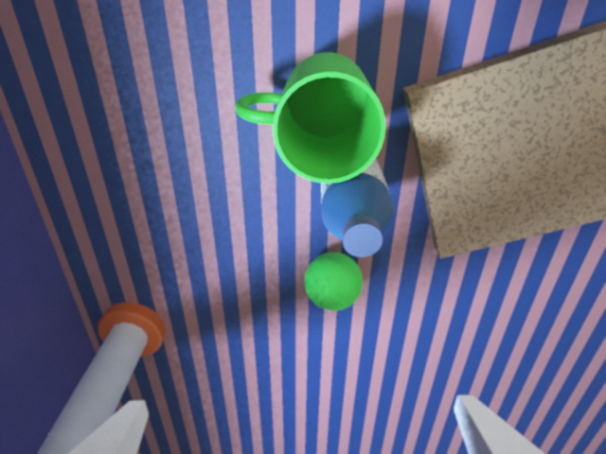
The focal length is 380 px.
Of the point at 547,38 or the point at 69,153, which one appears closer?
the point at 547,38

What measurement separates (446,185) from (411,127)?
7.1 centimetres

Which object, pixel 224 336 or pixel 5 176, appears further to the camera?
pixel 224 336

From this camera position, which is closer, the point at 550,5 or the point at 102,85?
the point at 550,5

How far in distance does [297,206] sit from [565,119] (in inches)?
10.96

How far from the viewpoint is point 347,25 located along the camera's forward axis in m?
0.348

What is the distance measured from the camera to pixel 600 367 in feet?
1.858

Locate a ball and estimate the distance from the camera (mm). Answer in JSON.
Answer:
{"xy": [333, 281], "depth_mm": 423}

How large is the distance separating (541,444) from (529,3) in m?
0.705

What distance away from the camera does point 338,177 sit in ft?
1.002

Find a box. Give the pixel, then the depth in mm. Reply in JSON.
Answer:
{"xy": [513, 143], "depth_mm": 372}

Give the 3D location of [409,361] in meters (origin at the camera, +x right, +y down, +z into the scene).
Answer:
(0.160, 0.203, 0.575)

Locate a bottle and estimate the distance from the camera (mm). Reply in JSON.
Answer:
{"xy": [358, 210], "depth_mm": 301}

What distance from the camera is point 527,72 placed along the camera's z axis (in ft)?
1.112

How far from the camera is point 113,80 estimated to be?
1.247 feet

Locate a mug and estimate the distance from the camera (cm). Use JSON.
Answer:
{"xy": [323, 118], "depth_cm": 38.8}

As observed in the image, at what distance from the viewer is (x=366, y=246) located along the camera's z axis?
0.963ft

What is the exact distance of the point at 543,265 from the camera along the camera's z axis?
47.6 cm

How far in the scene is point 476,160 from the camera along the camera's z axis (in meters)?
0.382

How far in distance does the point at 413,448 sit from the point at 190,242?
0.556 meters

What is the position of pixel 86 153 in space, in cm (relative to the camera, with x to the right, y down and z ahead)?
(-23.8, -8.1, 42.1)
